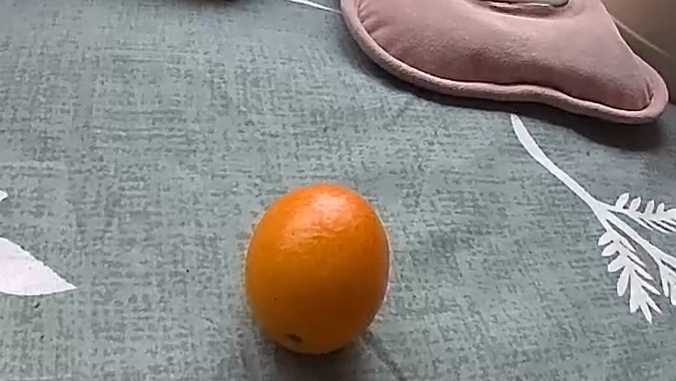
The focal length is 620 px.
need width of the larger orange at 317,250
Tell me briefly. Around 35 millimeters, I'd say.
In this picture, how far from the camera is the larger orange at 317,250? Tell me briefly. About 145 millimeters.
